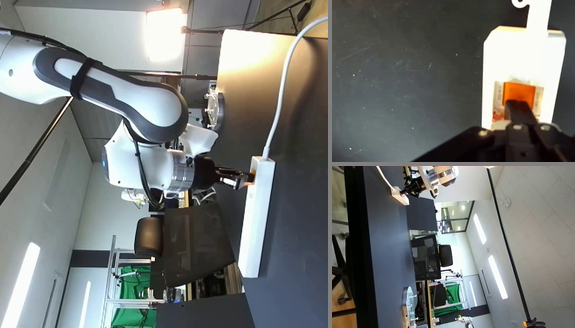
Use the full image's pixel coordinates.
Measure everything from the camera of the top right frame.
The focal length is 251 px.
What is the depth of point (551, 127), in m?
0.128
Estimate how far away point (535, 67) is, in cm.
16.9
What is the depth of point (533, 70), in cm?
16.9
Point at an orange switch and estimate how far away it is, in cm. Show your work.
Location: (519, 90)
Edges: (502, 93), (534, 97)
Size in pixels = √((534 - 502)² + (97 - 93)²) = 32 px
Physical size ≈ 2.2 cm
Distance from the camera = focal length · physical size / size in pixels = 251 · 2.2 / 32 = 17.3 cm
